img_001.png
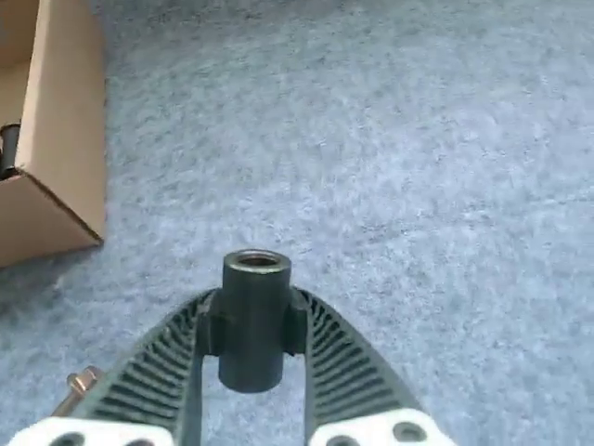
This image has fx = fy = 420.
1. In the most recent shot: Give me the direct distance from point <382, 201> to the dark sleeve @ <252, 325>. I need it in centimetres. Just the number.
13.3
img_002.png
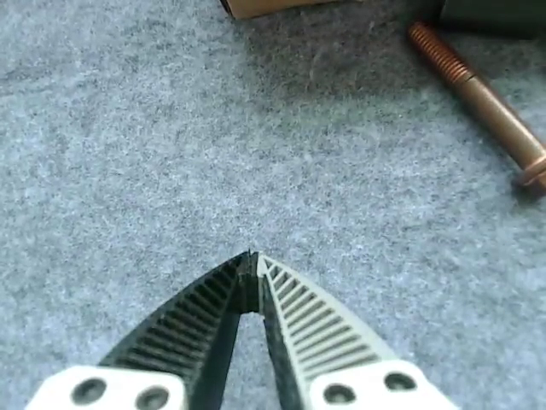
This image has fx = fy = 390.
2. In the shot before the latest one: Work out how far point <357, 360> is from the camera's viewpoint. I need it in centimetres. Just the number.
9.4
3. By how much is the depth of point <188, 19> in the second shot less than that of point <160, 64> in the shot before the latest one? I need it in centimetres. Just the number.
15.4
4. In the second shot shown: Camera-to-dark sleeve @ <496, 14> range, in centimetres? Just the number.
12.3
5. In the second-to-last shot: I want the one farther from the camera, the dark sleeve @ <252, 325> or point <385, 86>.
point <385, 86>
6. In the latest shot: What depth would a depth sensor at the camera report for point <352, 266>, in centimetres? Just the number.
13.2
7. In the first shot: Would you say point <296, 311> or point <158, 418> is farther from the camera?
point <296, 311>
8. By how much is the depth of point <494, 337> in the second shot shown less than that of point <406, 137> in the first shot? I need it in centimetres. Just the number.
11.9
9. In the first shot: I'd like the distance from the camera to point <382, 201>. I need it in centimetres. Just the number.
22.5
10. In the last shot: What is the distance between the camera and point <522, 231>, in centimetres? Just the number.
12.9
